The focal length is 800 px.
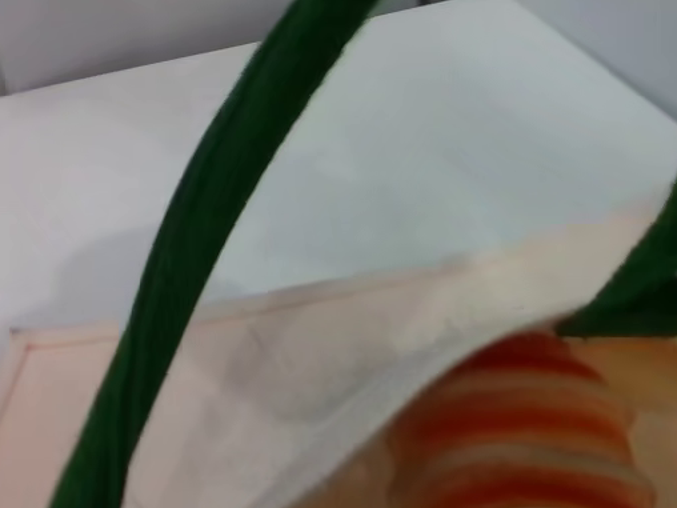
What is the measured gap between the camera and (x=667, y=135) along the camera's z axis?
0.523 m

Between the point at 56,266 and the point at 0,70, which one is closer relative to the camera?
the point at 56,266

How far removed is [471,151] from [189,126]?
0.199m

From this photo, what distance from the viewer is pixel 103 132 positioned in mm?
581

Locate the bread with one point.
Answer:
(520, 460)

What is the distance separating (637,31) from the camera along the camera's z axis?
0.579m

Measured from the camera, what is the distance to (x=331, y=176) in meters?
0.524

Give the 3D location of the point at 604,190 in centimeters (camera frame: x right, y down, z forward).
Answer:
(16.1, -3.9, 48.5)

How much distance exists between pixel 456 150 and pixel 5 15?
1.180ft

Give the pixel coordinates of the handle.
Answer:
(213, 247)

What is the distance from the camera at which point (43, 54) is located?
25.66 inches

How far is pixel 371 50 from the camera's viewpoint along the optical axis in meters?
0.663

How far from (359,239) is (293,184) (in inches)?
2.89

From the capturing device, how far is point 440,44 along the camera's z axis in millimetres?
656

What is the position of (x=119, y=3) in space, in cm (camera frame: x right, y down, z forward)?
(-17.4, -20.0, 65.2)

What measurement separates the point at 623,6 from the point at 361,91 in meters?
0.200

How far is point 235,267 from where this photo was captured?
46.0 cm

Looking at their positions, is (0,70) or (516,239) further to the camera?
(0,70)

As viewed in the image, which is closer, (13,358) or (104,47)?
(13,358)
